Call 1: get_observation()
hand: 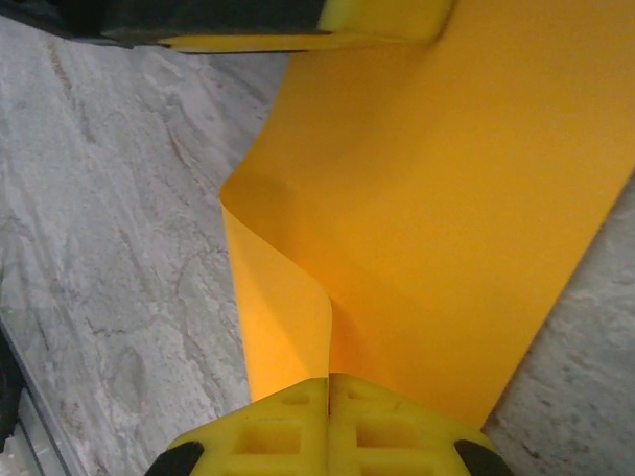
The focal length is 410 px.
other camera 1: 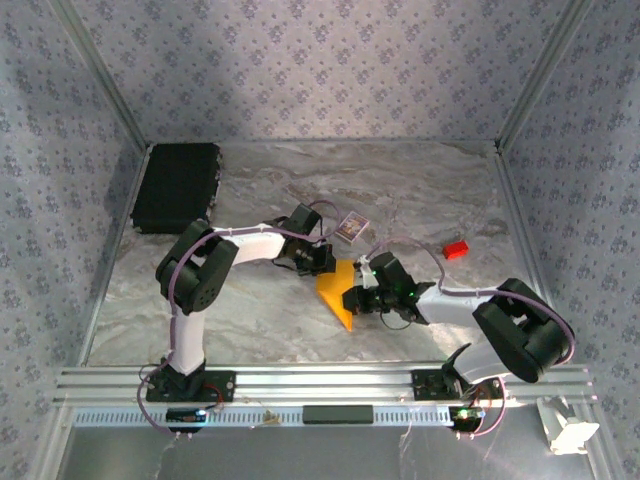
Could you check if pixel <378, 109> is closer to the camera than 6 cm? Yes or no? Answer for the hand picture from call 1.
no
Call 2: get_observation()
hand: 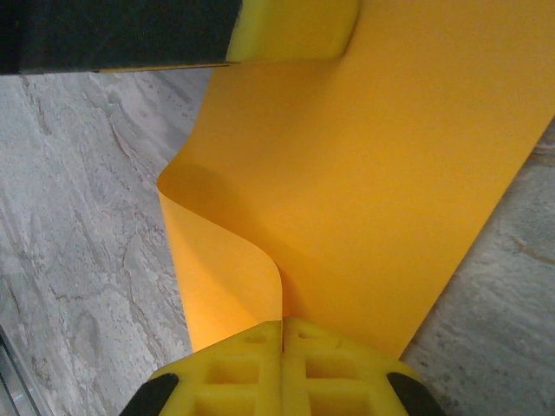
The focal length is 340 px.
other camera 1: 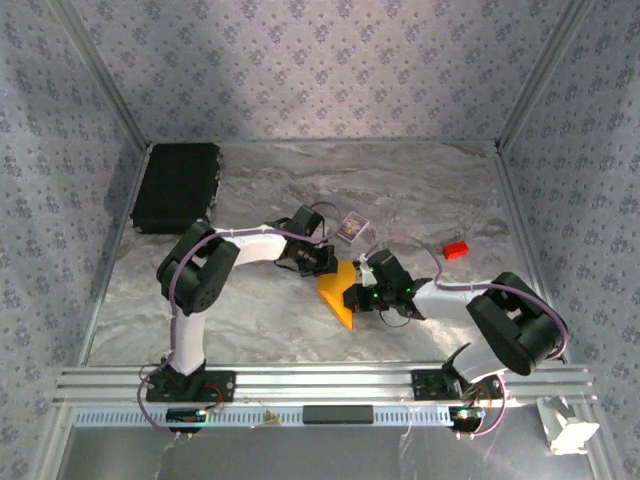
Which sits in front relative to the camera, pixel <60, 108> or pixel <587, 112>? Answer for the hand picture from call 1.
pixel <587, 112>
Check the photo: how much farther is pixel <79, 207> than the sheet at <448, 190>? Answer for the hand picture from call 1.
14.5 cm
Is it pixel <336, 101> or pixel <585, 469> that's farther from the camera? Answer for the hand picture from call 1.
pixel <336, 101>
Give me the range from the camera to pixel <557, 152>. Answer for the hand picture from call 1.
7.6 cm
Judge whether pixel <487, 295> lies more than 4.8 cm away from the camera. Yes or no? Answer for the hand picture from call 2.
yes
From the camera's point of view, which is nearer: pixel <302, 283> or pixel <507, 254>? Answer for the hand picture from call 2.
pixel <507, 254>
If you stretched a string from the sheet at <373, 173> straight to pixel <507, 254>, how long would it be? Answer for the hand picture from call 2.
3.3 cm
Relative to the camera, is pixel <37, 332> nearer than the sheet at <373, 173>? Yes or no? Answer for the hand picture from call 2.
no
